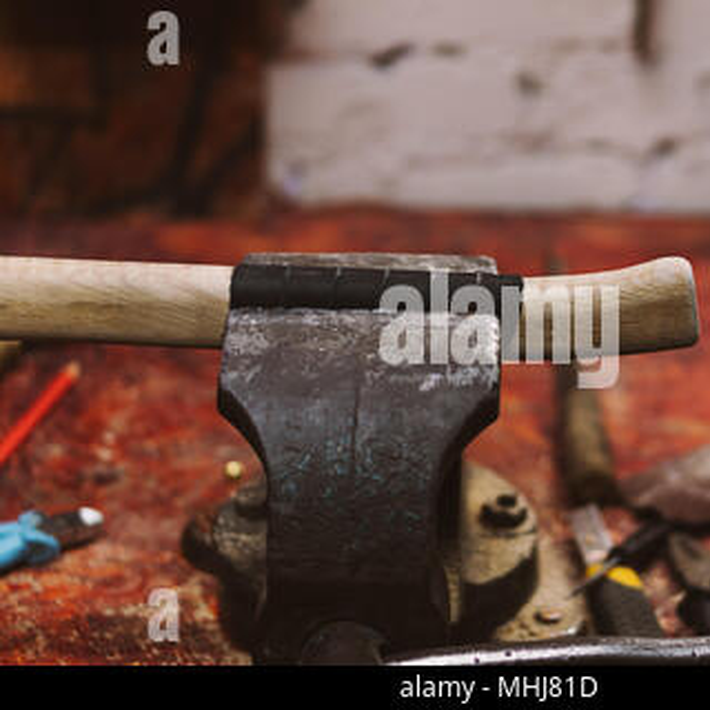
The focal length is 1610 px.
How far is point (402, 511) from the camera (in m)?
0.715
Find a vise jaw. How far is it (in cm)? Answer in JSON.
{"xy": [351, 451], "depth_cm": 71.8}
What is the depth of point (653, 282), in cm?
76.3
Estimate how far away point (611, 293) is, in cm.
76.3
